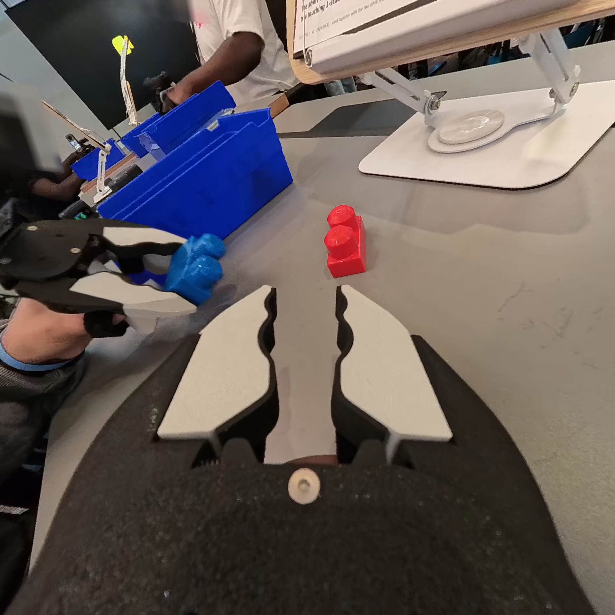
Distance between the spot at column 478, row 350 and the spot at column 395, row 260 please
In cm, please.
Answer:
Around 10.3cm
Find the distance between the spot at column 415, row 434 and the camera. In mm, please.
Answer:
Around 62mm
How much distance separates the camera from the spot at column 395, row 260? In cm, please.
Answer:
Around 23.1cm
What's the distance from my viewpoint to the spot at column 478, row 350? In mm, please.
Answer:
Around 158mm
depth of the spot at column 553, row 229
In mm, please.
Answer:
Around 186mm
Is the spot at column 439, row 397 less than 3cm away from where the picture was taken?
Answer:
No
